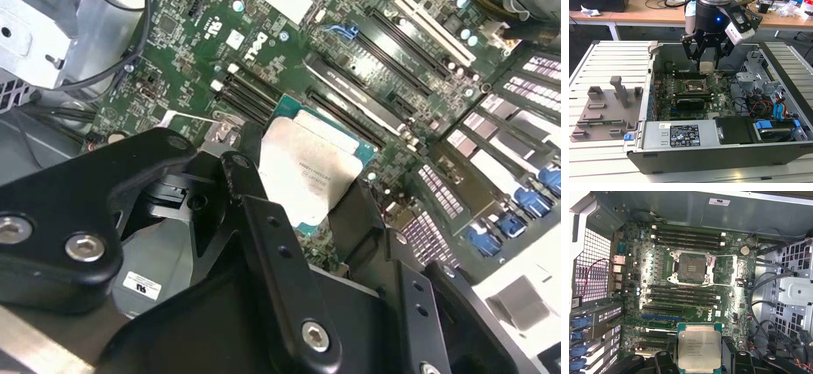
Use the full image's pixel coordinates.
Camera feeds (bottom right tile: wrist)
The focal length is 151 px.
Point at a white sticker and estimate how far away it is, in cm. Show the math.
Location: (718, 201)
Edge pixels: (709, 201), (729, 203)
Size in pixels = √((729 − 709)² + (203 − 201)²) = 20 px
Physical size ≈ 3.1 cm
Distance from the camera = focal length × physical size ÷ size in pixels = 151 × 3.1 ÷ 20 = 23.4 cm
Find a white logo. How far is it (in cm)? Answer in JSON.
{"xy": [710, 314], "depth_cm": 34.3}
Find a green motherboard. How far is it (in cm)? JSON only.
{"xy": [729, 301], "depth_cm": 34.3}
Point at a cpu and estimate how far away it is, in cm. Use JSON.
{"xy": [699, 350], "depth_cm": 14.6}
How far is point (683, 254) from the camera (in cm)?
33.5
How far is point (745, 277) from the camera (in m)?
0.343
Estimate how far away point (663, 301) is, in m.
0.337
